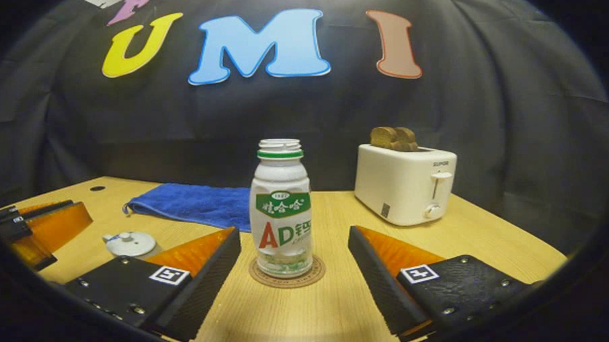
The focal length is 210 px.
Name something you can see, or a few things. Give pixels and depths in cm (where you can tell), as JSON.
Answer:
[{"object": "teapot lid", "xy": [129, 242]}, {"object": "white bottle", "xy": [280, 216], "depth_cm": 17.7}, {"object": "white toaster", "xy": [404, 182], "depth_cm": 30.0}, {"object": "wooden table", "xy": [320, 310], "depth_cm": 15.5}, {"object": "round coaster", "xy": [288, 281], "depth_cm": 20.0}, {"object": "blue towel", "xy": [193, 202], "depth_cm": 36.1}]

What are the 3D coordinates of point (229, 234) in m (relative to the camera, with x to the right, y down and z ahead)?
(-0.052, 0.051, 0.130)

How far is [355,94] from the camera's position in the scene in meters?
0.46

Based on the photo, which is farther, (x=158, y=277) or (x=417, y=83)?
(x=417, y=83)

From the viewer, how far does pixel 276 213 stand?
17.5 centimetres

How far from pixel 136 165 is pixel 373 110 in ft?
2.55

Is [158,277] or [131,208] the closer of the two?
[158,277]

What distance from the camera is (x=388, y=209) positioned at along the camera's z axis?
33.8 cm

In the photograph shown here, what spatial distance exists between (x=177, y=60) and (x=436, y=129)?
0.79m

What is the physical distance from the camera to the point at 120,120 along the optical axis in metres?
0.46

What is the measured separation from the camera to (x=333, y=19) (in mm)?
370

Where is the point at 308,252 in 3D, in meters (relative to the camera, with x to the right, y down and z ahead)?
(0.007, 0.103, 0.209)

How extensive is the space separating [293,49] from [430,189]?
45.4 centimetres

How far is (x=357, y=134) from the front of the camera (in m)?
0.49

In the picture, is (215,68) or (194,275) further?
(215,68)

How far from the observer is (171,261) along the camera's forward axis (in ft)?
0.27

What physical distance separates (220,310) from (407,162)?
0.33 metres

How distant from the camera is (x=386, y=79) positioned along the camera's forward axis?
1.442ft
